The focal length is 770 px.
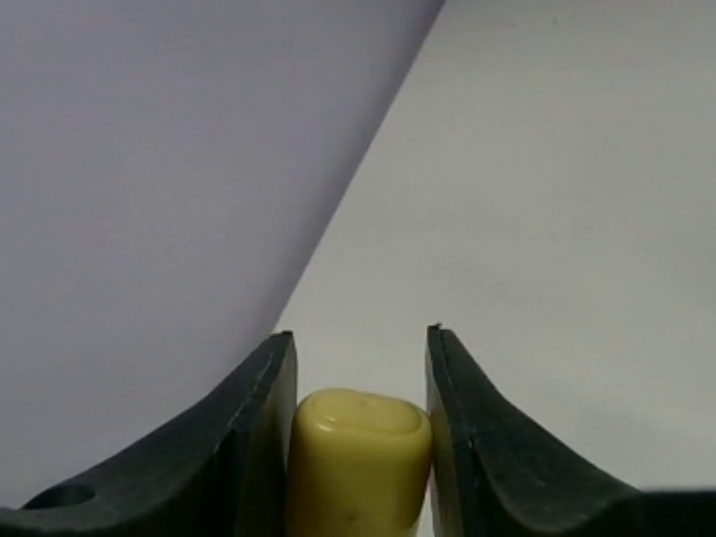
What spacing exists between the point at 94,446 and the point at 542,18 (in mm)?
528

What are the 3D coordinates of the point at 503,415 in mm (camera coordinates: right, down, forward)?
(19, 19, 100)

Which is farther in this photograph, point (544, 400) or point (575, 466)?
point (544, 400)

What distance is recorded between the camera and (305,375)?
2.044ft

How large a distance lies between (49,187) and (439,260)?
0.321 meters

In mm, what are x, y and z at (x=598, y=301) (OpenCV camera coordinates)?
(135, 18, 427)

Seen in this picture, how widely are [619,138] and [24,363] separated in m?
0.498

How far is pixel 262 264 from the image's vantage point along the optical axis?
72.7 cm

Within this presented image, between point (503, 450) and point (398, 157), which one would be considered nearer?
point (503, 450)

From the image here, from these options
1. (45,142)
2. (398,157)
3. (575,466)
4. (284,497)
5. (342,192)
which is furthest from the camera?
(342,192)

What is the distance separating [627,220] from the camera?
1.435 ft

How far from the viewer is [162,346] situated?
69.7 centimetres

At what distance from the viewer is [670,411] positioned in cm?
36.2

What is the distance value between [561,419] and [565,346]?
0.144 ft

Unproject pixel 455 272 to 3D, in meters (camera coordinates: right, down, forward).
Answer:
(0.069, 0.003, 0.538)

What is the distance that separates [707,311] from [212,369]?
0.475 meters

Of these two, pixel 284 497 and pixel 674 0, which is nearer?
pixel 284 497

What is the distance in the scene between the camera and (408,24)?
2.450 feet

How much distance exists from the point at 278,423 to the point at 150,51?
58.7 centimetres

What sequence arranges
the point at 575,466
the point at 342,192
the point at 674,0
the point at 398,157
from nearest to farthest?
the point at 575,466, the point at 674,0, the point at 398,157, the point at 342,192

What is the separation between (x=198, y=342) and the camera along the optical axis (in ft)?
2.341

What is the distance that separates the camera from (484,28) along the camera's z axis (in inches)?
26.15

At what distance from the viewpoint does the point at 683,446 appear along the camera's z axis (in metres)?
0.349
